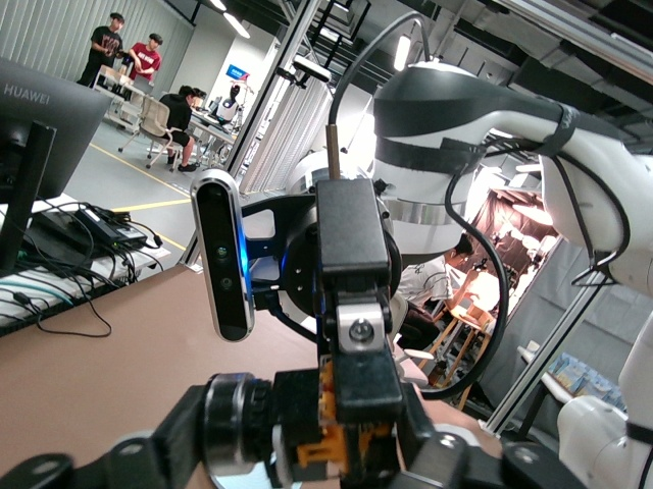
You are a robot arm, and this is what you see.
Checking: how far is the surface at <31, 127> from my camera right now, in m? 0.819
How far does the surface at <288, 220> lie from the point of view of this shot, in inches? 10.1
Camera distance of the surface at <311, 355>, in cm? 118.3
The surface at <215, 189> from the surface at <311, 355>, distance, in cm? 103.8
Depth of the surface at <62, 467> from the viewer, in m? 0.100
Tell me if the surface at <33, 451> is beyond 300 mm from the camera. yes
